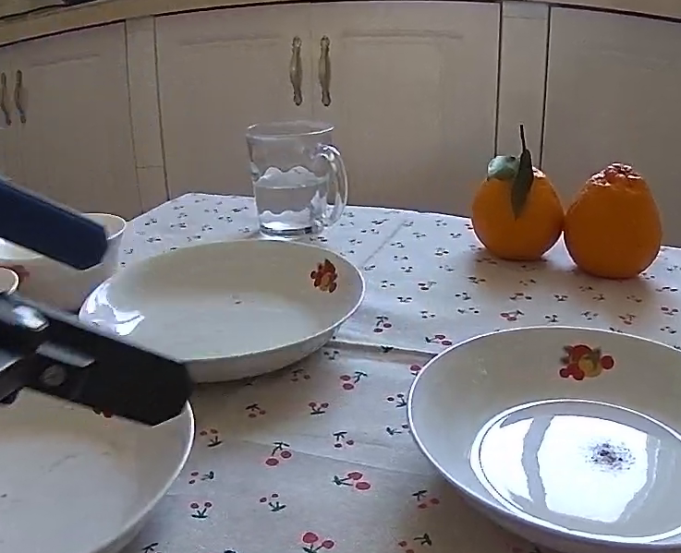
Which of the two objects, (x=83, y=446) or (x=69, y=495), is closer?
(x=69, y=495)

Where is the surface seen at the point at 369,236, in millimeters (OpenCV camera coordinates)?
(25, -36, 620)

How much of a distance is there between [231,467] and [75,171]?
4.989 feet

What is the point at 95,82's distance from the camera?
1.53 meters

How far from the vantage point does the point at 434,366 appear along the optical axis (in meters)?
0.33

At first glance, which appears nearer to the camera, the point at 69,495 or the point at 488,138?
the point at 69,495

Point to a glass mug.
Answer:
[294,180]

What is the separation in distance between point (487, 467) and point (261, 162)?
0.39 m

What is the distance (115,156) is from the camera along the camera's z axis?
1592 mm

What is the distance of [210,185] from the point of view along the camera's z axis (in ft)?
5.02

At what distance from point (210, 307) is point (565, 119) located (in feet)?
3.07

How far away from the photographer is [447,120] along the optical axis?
4.247 ft

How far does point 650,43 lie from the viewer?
43.27 inches

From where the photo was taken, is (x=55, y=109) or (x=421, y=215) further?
(x=55, y=109)

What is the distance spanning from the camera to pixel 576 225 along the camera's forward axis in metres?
0.53

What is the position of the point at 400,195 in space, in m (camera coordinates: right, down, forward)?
(0.118, -0.165, 1.383)

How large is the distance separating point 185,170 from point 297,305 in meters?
1.14

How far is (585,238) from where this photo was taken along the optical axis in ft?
1.72
